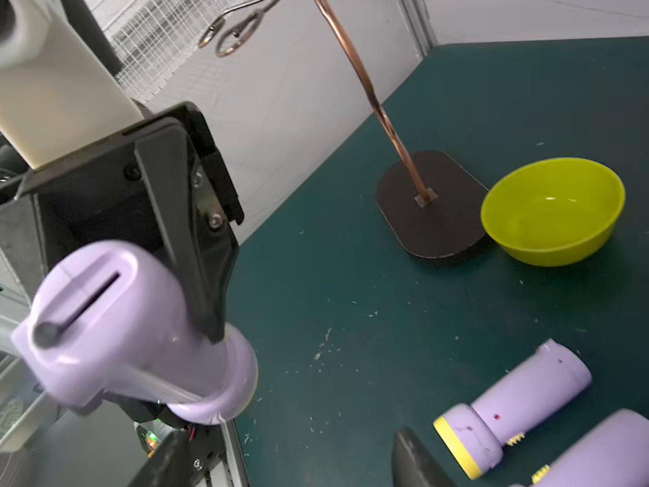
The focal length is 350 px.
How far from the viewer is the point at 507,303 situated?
384 millimetres

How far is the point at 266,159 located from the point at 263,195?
0.255ft

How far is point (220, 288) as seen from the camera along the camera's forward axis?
0.405 ft

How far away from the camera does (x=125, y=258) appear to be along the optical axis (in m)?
0.078

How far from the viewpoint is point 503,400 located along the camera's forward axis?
0.302 metres

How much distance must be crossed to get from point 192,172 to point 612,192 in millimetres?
400

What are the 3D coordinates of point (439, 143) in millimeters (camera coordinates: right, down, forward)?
(184, -153, 606)

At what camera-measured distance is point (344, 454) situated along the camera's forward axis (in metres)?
0.364

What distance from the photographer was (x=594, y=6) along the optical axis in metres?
0.549

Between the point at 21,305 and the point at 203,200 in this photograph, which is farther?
the point at 21,305

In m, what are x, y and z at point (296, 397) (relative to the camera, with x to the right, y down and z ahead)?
(-0.036, 0.180, 0.435)

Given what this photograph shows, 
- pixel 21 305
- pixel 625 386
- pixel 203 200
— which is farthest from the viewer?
pixel 21 305

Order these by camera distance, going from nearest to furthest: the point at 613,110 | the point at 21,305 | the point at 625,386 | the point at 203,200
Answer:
the point at 203,200 < the point at 625,386 < the point at 21,305 < the point at 613,110

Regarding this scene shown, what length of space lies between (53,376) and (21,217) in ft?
0.260

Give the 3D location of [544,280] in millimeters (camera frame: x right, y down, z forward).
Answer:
(218, 36, 382)

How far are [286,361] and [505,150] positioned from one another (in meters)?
0.405

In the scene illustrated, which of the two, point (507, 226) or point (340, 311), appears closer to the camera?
point (507, 226)

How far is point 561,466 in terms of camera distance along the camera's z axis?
26.2 cm

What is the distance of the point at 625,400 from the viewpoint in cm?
29.6

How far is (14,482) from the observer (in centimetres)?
59.2

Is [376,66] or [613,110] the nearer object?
[613,110]

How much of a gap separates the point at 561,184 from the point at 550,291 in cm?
11.4

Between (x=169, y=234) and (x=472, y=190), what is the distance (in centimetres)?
45.4
